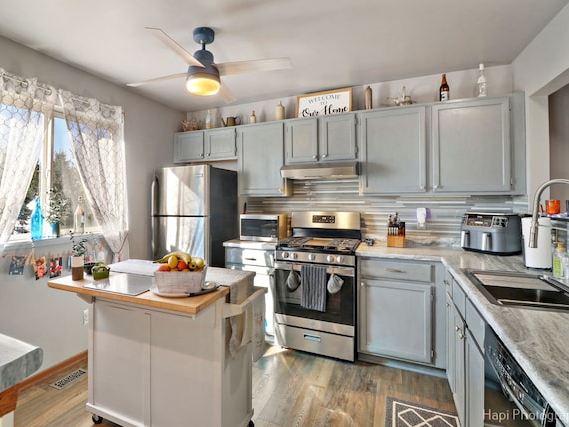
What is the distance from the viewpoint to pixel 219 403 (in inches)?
57.3

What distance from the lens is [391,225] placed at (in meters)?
2.74

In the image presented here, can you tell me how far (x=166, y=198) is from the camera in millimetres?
3086

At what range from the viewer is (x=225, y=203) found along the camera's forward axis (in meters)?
3.19

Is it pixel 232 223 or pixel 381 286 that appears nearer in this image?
pixel 381 286

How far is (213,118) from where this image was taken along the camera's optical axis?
11.8ft

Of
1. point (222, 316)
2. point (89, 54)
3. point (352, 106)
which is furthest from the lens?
point (352, 106)

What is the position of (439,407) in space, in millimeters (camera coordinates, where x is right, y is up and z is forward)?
(1037, -1303, 2004)

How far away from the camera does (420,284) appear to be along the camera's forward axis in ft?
7.73

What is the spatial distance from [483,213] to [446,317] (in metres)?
0.88

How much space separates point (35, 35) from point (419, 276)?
11.0 feet

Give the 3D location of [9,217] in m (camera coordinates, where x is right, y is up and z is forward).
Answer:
(-1.94, -0.03, 1.95)

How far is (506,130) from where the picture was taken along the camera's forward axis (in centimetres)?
239

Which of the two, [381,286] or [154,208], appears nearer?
[381,286]

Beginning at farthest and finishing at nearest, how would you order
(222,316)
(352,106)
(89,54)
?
1. (352,106)
2. (89,54)
3. (222,316)

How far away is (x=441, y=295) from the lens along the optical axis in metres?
2.29

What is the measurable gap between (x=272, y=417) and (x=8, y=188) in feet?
7.87

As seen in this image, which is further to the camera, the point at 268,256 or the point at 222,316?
the point at 268,256

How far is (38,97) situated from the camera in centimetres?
216

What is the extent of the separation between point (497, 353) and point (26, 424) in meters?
2.55

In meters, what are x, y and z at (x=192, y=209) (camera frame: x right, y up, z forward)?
(-0.96, 0.04, 2.96)

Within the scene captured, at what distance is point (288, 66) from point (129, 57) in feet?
4.85

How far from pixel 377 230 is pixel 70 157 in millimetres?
2974
